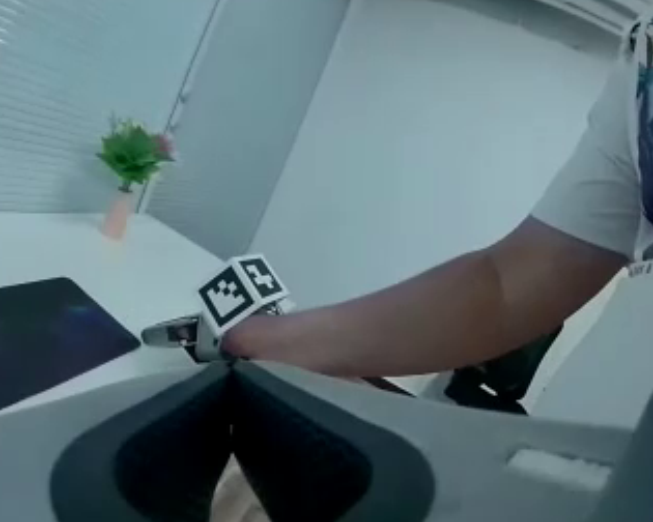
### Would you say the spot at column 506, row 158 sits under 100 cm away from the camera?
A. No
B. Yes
A

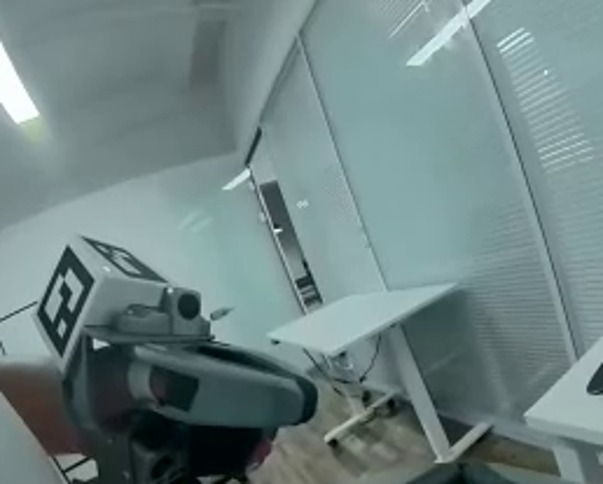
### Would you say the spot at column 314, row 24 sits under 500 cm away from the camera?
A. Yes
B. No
A

